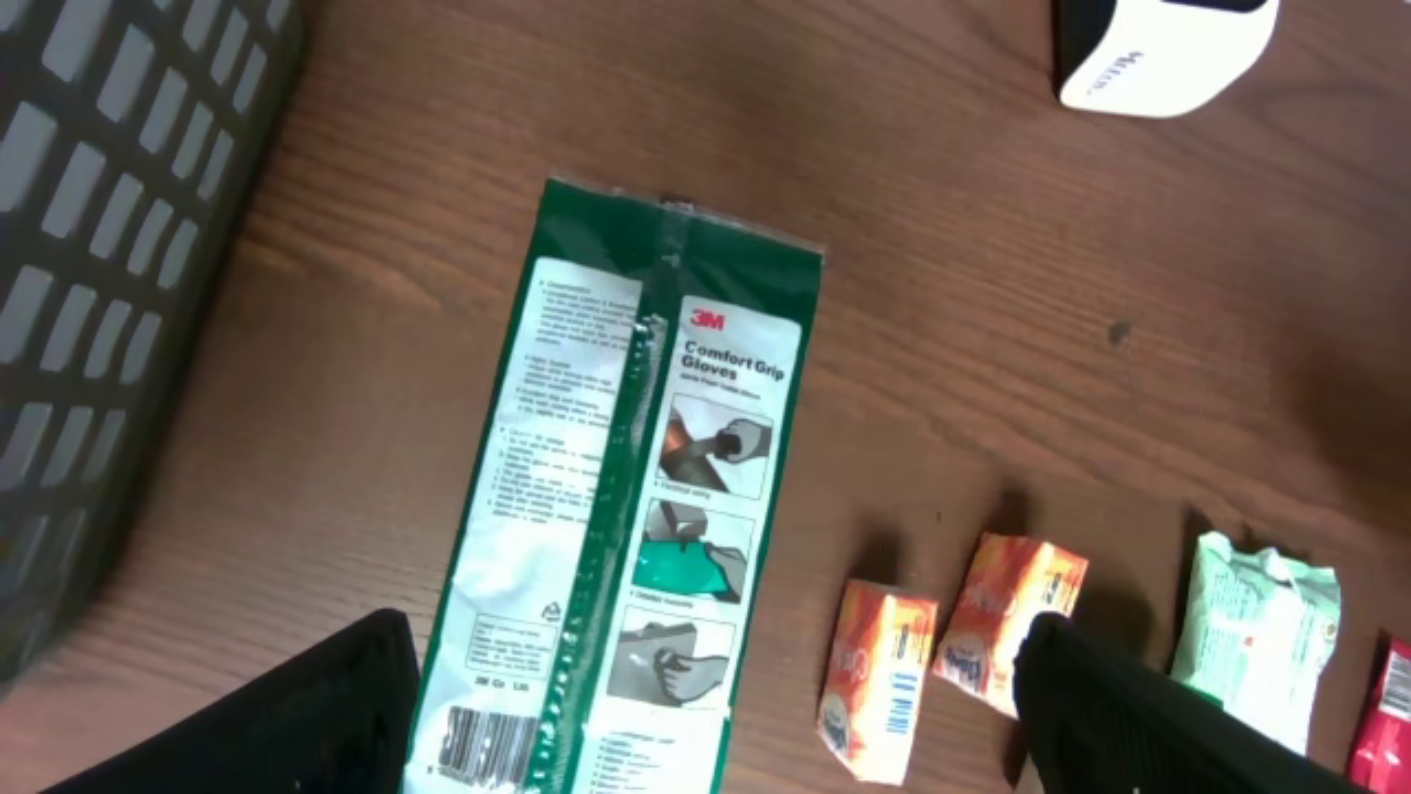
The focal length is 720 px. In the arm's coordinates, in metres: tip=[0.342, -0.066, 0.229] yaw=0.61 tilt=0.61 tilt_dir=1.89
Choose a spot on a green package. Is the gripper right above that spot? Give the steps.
Green package: at (1266, 603)
Where the gripper would land: (602, 538)
Offset right in the image ≈ 0.329 m
Offset up in the image ≈ -0.031 m
Image right, in the arm's axes = (cos(yaw), sin(yaw)) = (cos(0.61), sin(0.61)) = (0.820, 0.573)
Image up, in the arm's axes = (-sin(yaw), cos(yaw)) = (-0.573, 0.820)
Move = offset right × image right + offset up × image up = 0.329 × (0.820, 0.573) + (-0.031) × (-0.573, 0.820) = (0.288, 0.163) m
Goal = tip + move = (0.342, -0.066) + (0.288, 0.163) = (0.630, 0.097) m
Length of the move = √(0.288² + 0.163²) = 0.331 m
Lined up (within 0.02 m)? 0.331 ≥ 0.02, so no
